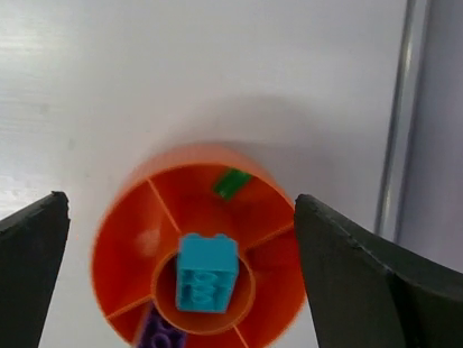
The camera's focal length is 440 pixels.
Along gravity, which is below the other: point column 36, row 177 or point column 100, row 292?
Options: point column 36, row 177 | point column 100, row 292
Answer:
point column 36, row 177
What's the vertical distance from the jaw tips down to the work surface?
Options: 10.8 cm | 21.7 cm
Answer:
21.7 cm
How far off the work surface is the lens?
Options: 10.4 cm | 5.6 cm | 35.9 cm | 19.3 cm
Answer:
35.9 cm
